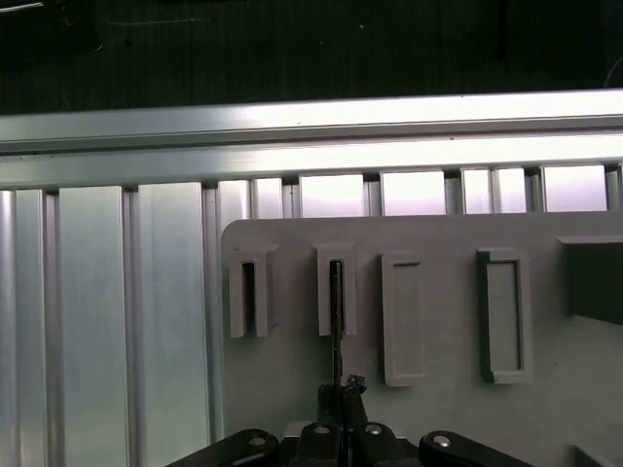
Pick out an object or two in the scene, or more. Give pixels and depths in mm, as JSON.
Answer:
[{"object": "grey fixture plate", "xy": [438, 408], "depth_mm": 179}]

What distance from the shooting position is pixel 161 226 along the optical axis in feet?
0.613

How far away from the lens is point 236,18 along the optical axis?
1005 millimetres

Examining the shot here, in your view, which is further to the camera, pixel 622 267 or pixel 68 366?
pixel 68 366

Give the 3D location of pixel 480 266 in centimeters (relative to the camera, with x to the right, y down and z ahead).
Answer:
(7.9, 1.3, 17.9)

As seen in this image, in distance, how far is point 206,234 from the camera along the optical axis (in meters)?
0.187

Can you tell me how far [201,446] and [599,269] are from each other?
0.195m

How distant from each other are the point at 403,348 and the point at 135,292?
12.9 cm

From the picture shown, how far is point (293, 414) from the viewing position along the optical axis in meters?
0.180

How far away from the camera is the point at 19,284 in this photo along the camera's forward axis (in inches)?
7.32

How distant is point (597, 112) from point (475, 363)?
0.137 metres

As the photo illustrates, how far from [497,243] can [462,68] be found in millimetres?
987

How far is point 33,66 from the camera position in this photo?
1010 millimetres

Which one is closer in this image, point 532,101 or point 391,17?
point 532,101

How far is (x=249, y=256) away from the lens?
0.521ft

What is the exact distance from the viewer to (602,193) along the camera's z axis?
187 mm

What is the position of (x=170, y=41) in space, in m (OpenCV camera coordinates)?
(-0.365, -0.518, 1.003)
